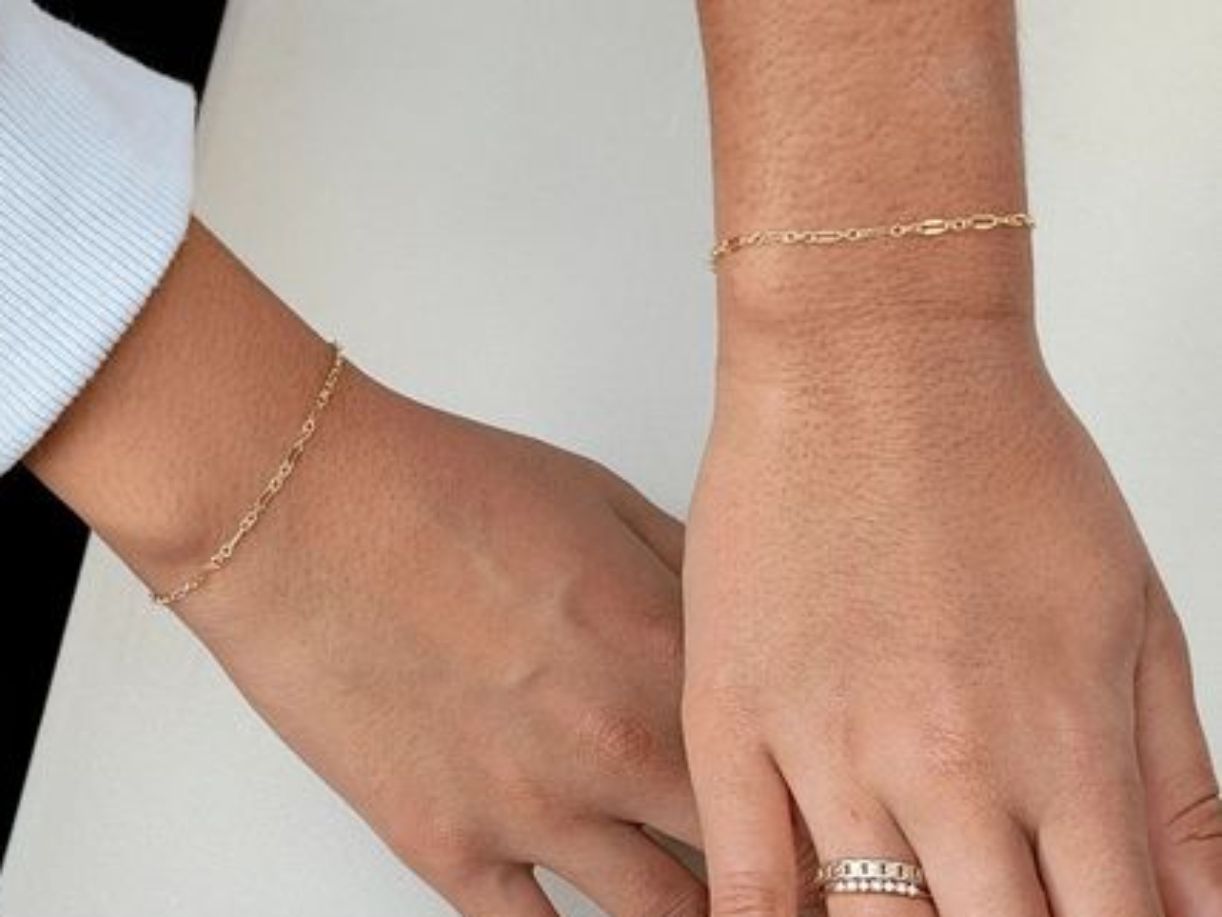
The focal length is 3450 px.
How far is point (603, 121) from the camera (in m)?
0.679
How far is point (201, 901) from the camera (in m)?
0.628
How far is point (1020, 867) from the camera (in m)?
0.541
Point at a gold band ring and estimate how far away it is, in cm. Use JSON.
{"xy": [872, 875], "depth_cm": 54.6}
